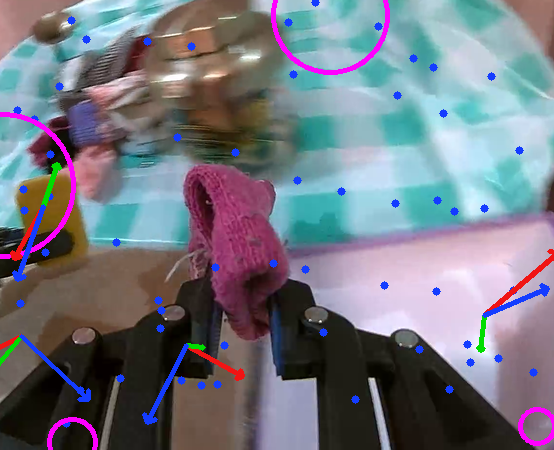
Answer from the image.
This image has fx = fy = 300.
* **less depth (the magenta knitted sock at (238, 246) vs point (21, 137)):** The magenta knitted sock at (238, 246)
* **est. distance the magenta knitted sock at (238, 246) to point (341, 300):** 17.6 cm
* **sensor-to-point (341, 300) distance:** 23.1 cm
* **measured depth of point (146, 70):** 20.6 cm
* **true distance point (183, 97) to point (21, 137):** 54.1 cm
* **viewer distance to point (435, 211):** 25.2 cm
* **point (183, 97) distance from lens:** 19.6 cm
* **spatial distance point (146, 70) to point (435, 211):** 28.7 cm
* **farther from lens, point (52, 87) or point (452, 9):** Point (52, 87)
